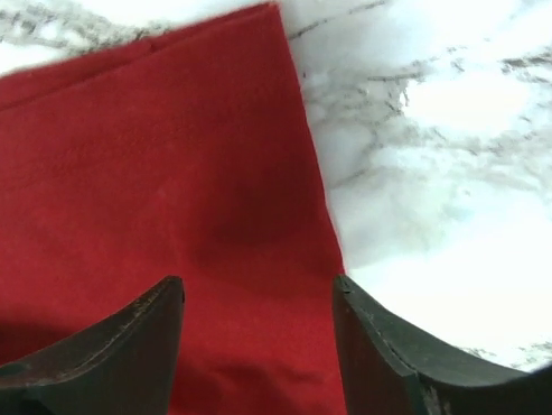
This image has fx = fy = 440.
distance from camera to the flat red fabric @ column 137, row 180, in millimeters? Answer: About 136 millimeters.
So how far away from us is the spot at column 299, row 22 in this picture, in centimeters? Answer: Around 10.8 centimeters.
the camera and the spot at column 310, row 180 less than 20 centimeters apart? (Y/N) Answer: Y
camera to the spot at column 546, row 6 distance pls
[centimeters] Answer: Depth: 10.1 centimeters.
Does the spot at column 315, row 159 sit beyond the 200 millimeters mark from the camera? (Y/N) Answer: N
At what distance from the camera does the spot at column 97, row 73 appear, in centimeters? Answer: I'd estimate 11.7 centimeters.
